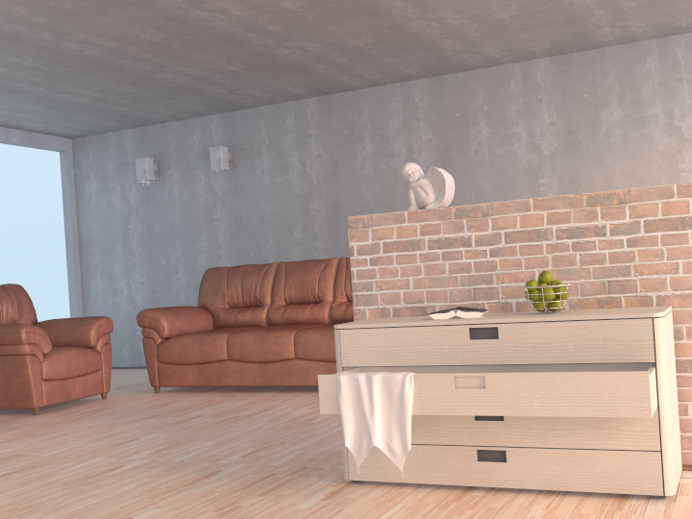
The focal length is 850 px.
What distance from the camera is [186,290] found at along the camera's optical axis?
8.46 m

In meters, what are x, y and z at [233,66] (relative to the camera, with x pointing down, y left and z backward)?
(-1.48, 0.87, -6.56)

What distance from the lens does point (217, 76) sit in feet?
22.4

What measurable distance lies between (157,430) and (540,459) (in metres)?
2.55

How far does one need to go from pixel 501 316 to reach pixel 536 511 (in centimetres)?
72

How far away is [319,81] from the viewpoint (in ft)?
23.8

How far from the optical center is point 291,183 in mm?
7968

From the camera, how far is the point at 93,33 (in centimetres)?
547

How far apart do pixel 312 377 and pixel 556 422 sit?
125 inches

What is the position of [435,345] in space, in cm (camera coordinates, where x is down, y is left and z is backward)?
(31, -32, -309)

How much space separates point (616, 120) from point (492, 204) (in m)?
3.75

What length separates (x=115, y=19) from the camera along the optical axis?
5240 millimetres

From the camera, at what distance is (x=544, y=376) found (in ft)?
8.92

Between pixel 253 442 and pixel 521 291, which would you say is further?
pixel 253 442

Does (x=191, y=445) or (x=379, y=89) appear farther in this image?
(x=379, y=89)

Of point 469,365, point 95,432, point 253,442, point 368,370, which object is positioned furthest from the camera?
point 95,432

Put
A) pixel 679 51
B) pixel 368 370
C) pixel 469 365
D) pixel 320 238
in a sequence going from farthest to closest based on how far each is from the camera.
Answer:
pixel 320 238
pixel 679 51
pixel 368 370
pixel 469 365

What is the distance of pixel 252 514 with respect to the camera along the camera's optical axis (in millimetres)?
2894

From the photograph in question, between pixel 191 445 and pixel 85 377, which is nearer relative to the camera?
pixel 191 445

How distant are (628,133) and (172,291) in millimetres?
4525

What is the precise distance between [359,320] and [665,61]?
431cm

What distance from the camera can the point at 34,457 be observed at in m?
4.18

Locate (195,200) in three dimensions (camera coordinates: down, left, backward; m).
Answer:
(-0.58, 1.49, -8.41)
